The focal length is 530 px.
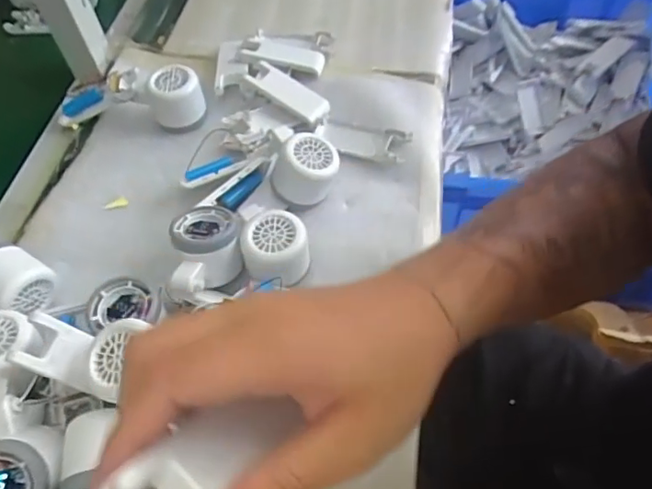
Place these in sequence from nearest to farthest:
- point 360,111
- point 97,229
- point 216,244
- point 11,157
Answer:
point 216,244
point 97,229
point 360,111
point 11,157

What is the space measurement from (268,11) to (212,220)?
613 millimetres

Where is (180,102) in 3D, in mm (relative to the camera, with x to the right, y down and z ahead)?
(-158, -154, 580)

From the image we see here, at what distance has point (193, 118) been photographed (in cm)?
59.0

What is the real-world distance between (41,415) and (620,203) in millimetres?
431

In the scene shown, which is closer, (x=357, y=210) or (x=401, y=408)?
(x=401, y=408)

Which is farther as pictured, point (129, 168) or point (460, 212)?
point (460, 212)

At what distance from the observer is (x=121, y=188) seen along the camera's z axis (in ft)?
1.850

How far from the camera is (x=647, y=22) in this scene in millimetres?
877

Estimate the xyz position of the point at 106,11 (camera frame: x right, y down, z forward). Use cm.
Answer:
(-31.9, -33.8, 77.4)

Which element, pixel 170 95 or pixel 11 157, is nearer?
pixel 170 95

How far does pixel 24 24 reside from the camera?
736mm

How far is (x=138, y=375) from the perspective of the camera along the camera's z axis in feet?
0.660

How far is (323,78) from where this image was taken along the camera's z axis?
636 millimetres

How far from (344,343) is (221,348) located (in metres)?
0.048

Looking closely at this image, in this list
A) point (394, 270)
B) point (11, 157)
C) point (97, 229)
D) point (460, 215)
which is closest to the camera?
point (394, 270)

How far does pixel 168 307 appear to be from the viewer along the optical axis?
0.458m

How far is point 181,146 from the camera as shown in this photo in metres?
0.600

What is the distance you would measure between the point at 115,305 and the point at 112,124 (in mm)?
263

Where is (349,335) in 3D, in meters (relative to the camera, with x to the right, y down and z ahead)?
(0.010, 0.036, 0.213)

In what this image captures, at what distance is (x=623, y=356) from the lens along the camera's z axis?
0.604 m

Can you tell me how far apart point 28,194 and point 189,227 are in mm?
232

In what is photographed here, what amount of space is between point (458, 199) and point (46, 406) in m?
0.466
